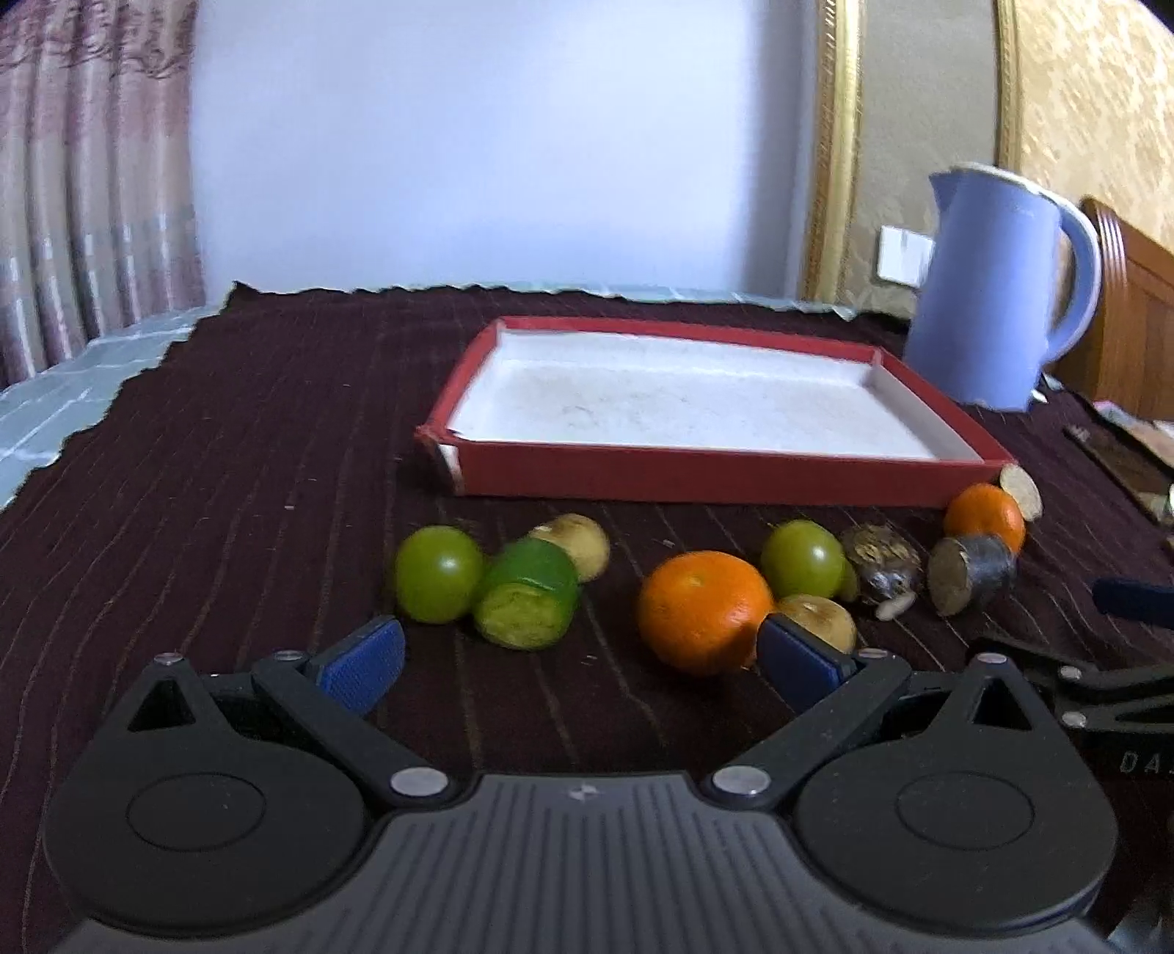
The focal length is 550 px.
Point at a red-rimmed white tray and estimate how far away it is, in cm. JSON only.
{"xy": [593, 409], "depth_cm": 34.0}
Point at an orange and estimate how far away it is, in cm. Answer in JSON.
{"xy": [703, 607], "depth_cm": 16.0}
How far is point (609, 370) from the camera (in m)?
0.40
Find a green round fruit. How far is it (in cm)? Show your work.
Position in the image: (438, 571)
Endpoints: (419, 621), (452, 528)
Apparent span = sqrt((452 - 419)**2 + (621 - 528)**2) = 99 px
Physical span ~ 3.4 cm
Distance from the camera = focal length * physical span / apparent span = 550 * 3.4 / 99 = 18.9 cm
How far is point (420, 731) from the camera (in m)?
0.14
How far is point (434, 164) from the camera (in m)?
0.82
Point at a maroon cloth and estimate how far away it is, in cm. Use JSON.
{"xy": [226, 521], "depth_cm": 22.1}
